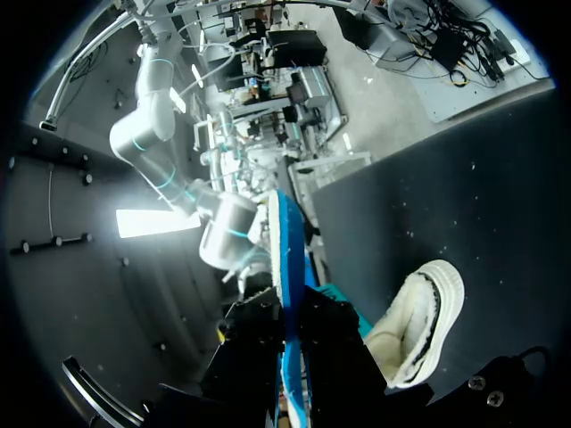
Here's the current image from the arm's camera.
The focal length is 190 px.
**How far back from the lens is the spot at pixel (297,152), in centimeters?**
340.9

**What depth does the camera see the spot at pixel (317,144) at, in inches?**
100.0

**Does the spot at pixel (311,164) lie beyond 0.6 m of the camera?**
Yep.

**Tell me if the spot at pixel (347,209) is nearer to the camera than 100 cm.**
Yep.

